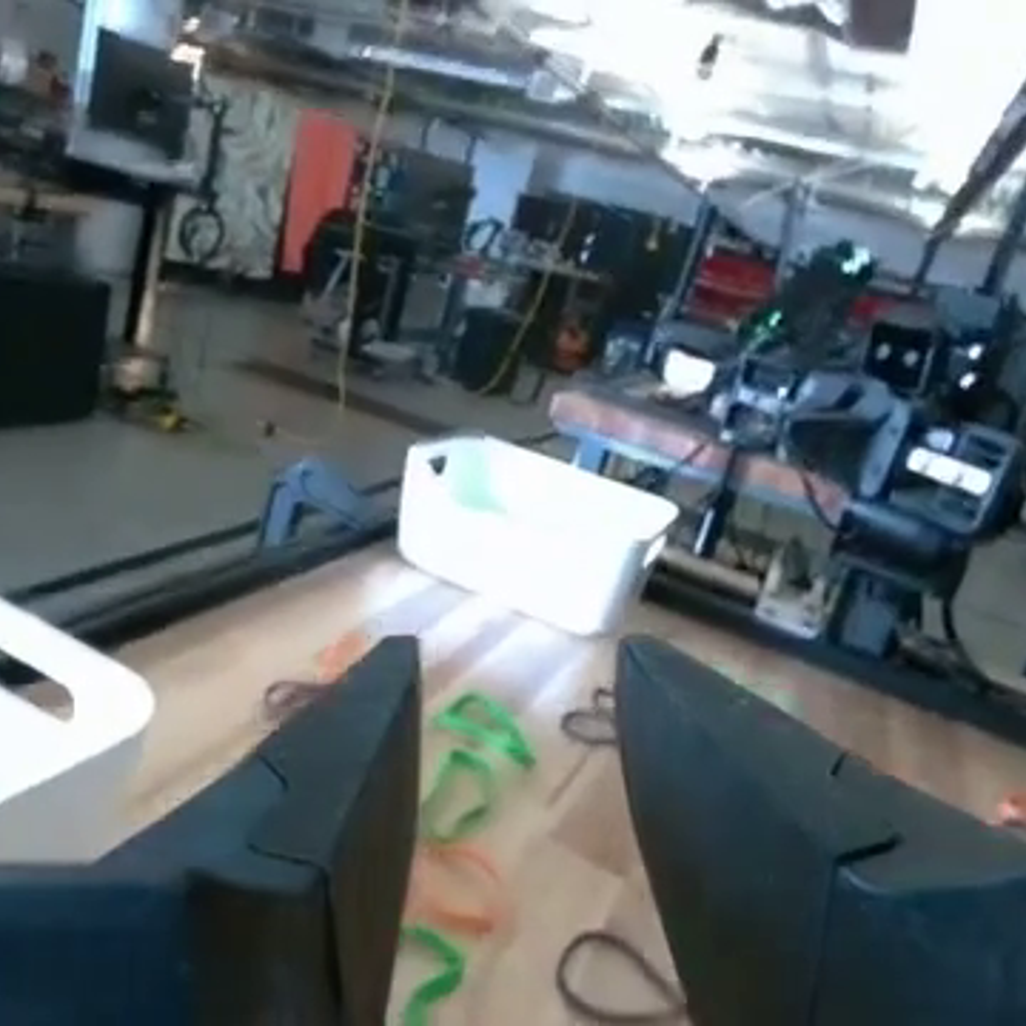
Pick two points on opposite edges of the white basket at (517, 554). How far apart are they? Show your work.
Actual span ≈ 19.0 cm
Edge pixels: (402, 486), (645, 575)
Span in pixels = √((645 - 402)² + (575 - 486)²) = 259 px
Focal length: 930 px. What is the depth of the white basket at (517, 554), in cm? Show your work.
Depth = focal length · actual span / span in pixels = 930 · 19.0 / 259 = 68.2 cm
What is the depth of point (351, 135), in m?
4.75
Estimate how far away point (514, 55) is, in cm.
443.5
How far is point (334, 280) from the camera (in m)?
4.98
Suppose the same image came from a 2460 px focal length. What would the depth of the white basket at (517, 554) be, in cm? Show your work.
Depth = focal length · actual span / span in pixels = 2460 · 19.0 / 259 = 180.5 cm
